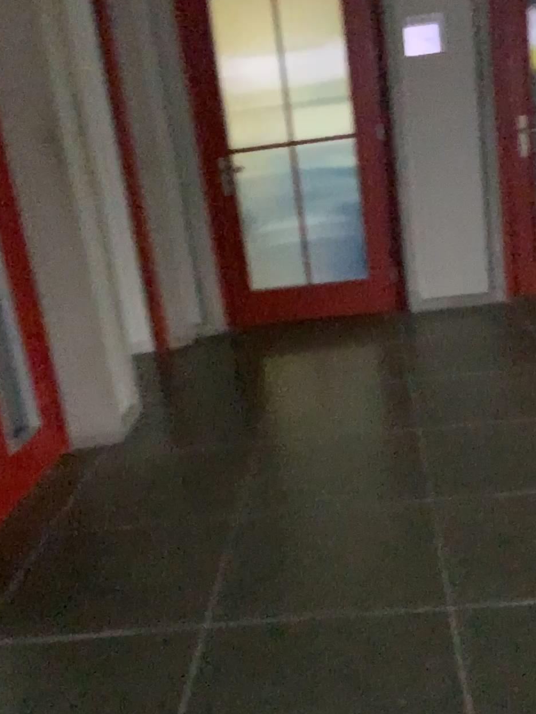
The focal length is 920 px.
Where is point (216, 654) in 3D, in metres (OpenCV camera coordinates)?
(-0.14, 0.79, 2.44)

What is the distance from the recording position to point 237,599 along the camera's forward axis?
2.71m

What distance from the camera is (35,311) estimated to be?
3.95 m

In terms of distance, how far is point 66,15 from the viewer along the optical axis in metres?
4.20

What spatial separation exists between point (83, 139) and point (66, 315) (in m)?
0.86

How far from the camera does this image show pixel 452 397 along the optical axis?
407cm

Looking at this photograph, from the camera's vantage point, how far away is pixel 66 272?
13.0 feet

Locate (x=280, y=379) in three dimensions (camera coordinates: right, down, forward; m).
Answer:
(0.07, 0.12, 4.64)

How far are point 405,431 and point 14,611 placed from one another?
5.59 ft

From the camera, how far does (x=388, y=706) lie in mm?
2152

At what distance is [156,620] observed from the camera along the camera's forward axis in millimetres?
2655

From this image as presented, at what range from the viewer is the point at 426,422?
3.82 m

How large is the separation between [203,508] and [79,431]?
3.29 ft

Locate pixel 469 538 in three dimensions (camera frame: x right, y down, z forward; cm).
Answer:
(63, 57, 285)

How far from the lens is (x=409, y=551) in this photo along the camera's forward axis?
9.31 feet
